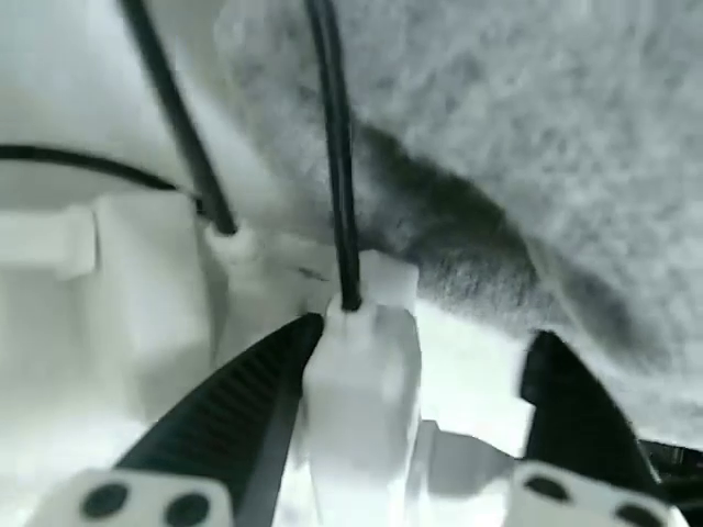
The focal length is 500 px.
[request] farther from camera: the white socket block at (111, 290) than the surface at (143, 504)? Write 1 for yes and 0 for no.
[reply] 1
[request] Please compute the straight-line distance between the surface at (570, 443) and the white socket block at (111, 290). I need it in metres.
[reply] 0.110
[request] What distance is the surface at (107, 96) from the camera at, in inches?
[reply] 5.5
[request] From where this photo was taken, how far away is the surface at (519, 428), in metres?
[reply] 0.232
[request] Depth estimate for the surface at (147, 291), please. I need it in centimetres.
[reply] 13.4
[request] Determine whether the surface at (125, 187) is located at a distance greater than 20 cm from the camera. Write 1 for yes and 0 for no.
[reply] 0
